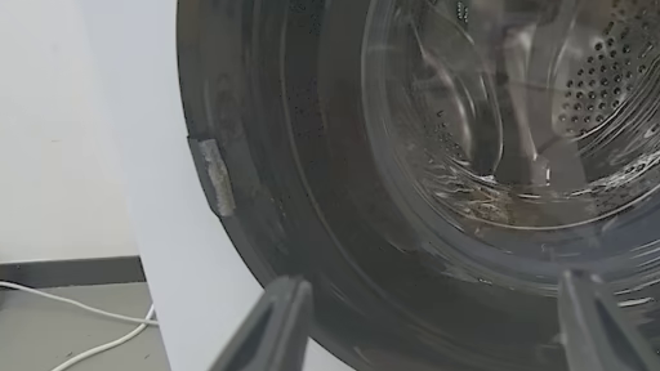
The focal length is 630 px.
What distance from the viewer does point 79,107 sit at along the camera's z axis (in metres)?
1.049

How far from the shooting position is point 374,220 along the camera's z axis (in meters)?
0.418

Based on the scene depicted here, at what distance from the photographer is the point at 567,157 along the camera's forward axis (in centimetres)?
45.5

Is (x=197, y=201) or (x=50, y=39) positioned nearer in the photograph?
(x=197, y=201)

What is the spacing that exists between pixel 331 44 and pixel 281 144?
64mm

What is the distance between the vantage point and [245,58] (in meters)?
0.362

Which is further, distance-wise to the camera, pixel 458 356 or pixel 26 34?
pixel 26 34

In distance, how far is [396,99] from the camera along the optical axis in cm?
41.6

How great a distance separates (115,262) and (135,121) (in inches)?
33.41

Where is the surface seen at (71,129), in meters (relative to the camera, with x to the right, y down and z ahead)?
(-0.392, -0.083, 1.078)

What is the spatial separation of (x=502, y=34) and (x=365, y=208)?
0.474 feet

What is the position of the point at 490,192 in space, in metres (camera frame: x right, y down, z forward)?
(0.121, 0.005, 0.469)

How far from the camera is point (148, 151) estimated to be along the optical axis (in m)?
0.410

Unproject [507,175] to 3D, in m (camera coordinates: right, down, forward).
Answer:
(0.132, -0.008, 0.464)

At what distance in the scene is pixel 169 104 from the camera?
395 millimetres

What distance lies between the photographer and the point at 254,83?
0.368 metres

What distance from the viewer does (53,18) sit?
0.996 m

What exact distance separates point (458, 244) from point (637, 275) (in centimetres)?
13.5

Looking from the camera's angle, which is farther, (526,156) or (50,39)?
(50,39)

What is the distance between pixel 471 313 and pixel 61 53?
2.641ft

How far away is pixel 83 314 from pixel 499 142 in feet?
2.906
